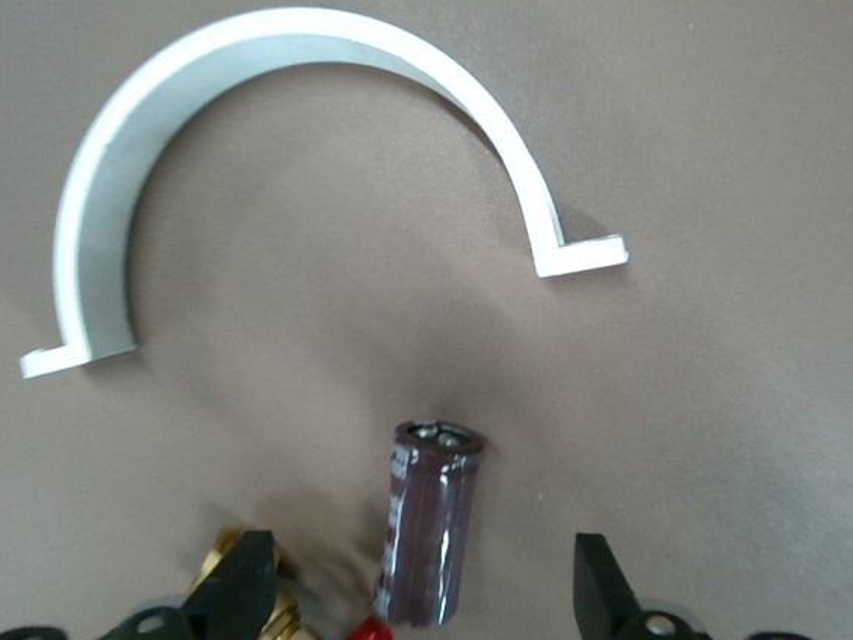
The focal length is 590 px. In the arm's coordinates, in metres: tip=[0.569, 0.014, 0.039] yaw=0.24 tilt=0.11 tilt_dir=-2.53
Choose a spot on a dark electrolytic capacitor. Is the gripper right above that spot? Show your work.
Dark electrolytic capacitor: at (436, 453)
Where the gripper would land: (433, 540)
Gap right in the image ≈ 0.001 m
Gap up in the image ≈ 0.028 m
Image right, in the arm's axes = (cos(yaw), sin(yaw)) = (cos(0.24), sin(0.24)) = (0.971, 0.238)
Image up, in the arm's axes = (-sin(yaw), cos(yaw)) = (-0.238, 0.971)
Move = gap right · image right + gap up · image up = 0.001 · (0.971, 0.238) + 0.028 · (-0.238, 0.971) = (-0.006, 0.027) m
Target = tip + move = (0.569, 0.014) + (-0.006, 0.027) = (0.563, 0.041) m
Length of the move = √((-0.006)² + 0.027²) = 0.028 m
Lined up (within 0.02 m)? 0.028 ≥ 0.02, so no
